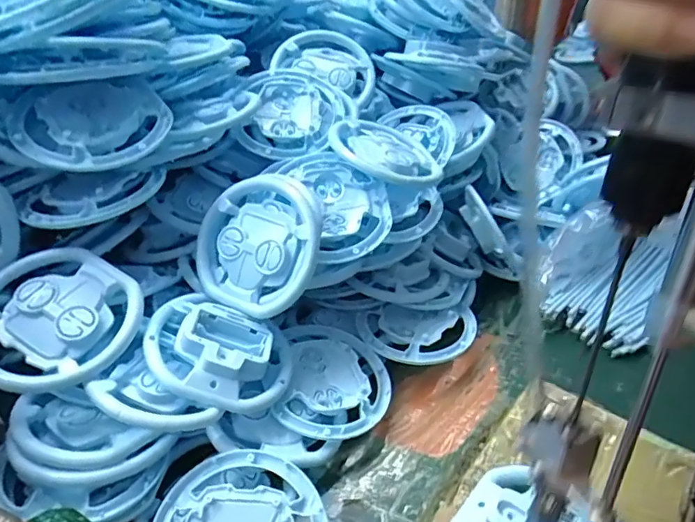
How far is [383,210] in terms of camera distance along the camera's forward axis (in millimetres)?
420

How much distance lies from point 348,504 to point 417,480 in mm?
52

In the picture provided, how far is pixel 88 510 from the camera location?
309 millimetres

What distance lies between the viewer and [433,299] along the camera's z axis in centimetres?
46.7

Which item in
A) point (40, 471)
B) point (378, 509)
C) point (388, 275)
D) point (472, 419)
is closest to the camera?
point (40, 471)

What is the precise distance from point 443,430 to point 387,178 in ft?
0.667

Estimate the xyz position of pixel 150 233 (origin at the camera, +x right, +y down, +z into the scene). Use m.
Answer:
(-0.174, -0.024, 0.464)

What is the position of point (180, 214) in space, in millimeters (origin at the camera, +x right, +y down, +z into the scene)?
(-144, -40, 452)

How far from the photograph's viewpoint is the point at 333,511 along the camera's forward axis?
0.347m

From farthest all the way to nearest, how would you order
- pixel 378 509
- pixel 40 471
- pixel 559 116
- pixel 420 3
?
pixel 559 116
pixel 420 3
pixel 378 509
pixel 40 471

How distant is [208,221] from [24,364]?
0.154 metres

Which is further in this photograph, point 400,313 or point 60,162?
point 400,313

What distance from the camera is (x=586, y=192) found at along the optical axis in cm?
53.2

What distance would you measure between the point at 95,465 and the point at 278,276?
165 mm

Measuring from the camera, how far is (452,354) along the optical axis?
431 millimetres

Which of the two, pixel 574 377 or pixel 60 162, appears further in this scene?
pixel 574 377

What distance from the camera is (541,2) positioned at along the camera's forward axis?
2.321ft

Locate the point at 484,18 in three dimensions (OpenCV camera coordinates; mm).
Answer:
(151, -267, 567)

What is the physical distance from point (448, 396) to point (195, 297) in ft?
0.717

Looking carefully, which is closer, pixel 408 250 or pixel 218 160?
pixel 408 250

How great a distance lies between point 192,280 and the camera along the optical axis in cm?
42.2

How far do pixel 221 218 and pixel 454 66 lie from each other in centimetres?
27.8

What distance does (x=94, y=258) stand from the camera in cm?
37.0
